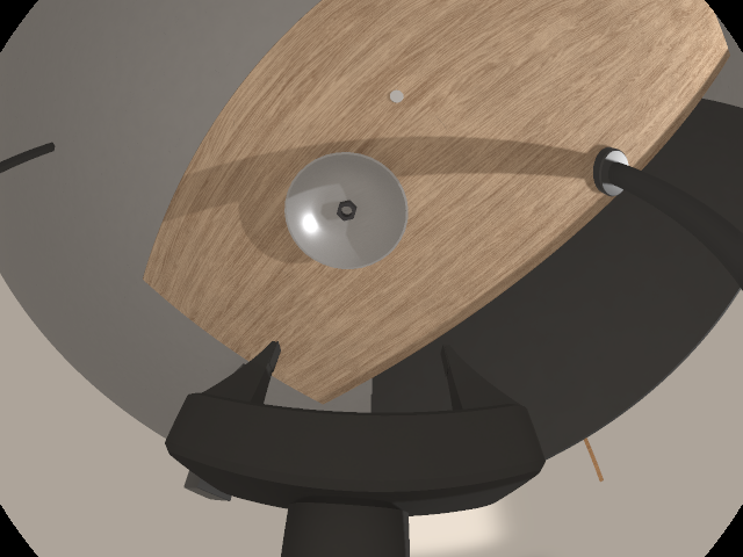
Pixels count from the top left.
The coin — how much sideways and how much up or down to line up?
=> Right by 3.4 centimeters / up by 15.1 centimeters.
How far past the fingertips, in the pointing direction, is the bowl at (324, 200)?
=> 28.5 centimeters.
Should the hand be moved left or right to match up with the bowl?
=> Left.
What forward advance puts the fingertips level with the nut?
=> 27.8 centimeters.
